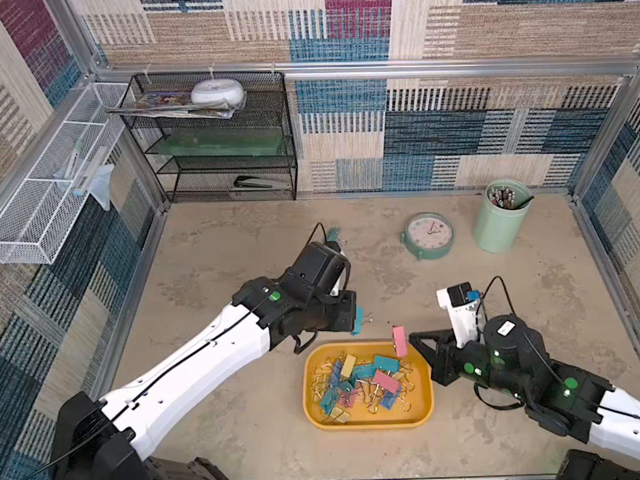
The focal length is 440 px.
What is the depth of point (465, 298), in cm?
64.9
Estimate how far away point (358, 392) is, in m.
0.868
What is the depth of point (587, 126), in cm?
110.9
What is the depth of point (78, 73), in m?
0.919
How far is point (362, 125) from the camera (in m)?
1.100
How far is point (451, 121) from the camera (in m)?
1.100
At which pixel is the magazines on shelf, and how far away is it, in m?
(154, 104), 0.928 m
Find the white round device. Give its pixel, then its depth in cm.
(216, 90), 90.8 cm
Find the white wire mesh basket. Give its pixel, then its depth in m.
(32, 228), 0.712 m
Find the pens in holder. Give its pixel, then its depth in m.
(504, 198), 0.977 m
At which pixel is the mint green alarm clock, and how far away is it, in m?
(425, 235), 1.100 m
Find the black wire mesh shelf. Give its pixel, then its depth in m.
(228, 135), 1.074 m
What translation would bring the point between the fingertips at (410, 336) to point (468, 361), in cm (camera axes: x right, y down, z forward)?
7.1, 1.3, -10.0
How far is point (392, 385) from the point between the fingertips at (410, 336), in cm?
17.4
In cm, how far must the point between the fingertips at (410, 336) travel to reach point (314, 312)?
20.0
